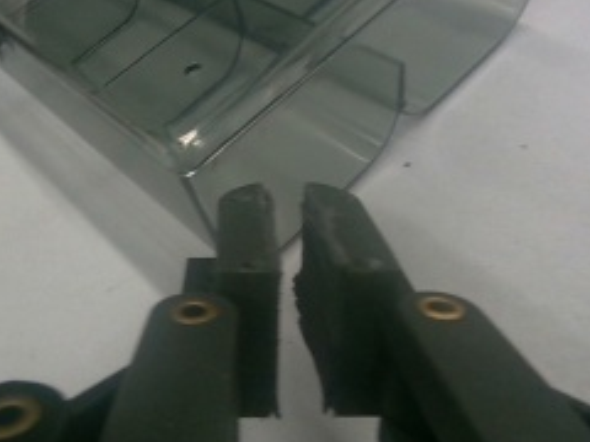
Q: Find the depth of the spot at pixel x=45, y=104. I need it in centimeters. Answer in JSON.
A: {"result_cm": 18.1}
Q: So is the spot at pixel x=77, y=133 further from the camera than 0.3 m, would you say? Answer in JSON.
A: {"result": false}
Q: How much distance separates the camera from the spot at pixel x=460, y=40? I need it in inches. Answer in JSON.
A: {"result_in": 5.9}
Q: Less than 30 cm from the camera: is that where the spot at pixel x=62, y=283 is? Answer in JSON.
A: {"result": true}
